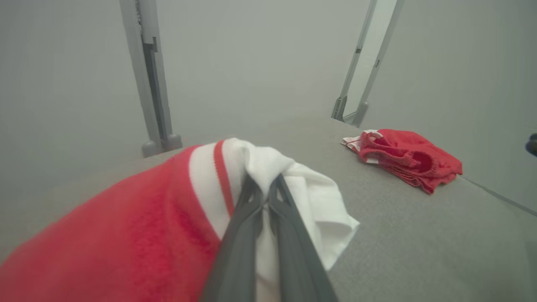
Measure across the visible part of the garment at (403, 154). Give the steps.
Real size: about 17.4 cm
Edge pixels: (361, 133), (453, 179)
Size in the image = sqrt((453 - 361)^2 + (179 - 133)^2) = 103 px
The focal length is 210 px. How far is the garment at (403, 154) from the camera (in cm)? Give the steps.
Distance from the camera = focal length * real size / size in the image = 210 * 17.4 / 103 = 35.5 cm
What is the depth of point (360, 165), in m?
0.358
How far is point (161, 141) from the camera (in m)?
0.617
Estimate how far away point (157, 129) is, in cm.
58.6
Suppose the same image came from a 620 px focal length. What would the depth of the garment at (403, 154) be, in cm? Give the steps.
Distance from the camera = focal length * real size / size in the image = 620 * 17.4 / 103 = 104.7 cm
